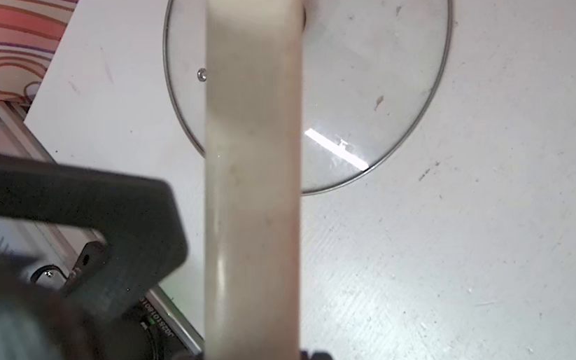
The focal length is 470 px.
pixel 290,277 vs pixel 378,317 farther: pixel 378,317
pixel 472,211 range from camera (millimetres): 321
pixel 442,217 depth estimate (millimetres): 329
